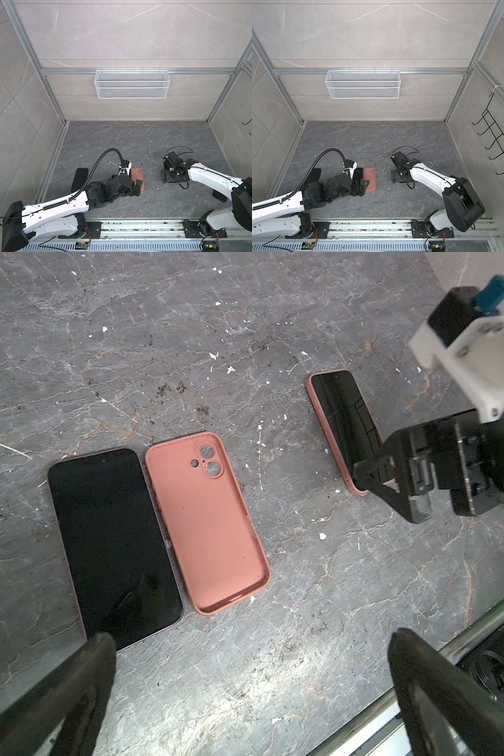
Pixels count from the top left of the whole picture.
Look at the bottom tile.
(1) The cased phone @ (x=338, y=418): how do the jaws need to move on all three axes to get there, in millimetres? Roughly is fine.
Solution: 108 mm right, 8 mm up, 281 mm forward
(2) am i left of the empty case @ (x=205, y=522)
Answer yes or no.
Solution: no
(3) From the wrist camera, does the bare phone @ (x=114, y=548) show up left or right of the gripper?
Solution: left
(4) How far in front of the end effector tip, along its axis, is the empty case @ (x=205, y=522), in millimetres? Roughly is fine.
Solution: 163 mm
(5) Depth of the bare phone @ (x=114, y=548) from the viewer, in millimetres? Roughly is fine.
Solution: 230 mm
